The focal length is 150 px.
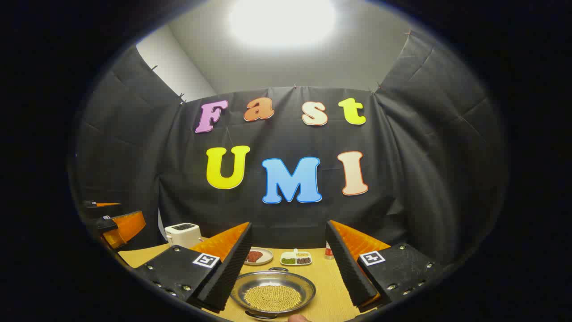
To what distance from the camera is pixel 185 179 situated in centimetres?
83.6

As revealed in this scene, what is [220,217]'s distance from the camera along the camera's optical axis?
2.670 ft

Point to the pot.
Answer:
(273, 293)

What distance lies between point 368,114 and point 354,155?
1.493 feet

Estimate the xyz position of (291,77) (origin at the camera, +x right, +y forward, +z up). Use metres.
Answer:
(0.071, 2.191, 1.803)

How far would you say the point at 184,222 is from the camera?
76.3 centimetres

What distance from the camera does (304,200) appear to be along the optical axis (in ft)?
2.722

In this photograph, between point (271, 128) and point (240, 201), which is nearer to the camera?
point (240, 201)

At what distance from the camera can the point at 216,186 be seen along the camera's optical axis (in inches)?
34.09

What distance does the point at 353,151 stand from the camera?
88.3cm

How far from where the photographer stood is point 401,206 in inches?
27.28

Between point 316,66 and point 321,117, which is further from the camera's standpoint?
point 316,66

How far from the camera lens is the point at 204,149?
916 mm

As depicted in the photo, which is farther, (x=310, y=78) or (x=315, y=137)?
(x=310, y=78)

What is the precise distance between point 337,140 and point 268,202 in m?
0.640

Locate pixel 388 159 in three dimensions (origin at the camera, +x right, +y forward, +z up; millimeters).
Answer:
(687, 809, 40)

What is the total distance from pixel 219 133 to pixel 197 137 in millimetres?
186

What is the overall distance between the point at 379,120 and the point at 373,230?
0.905 meters
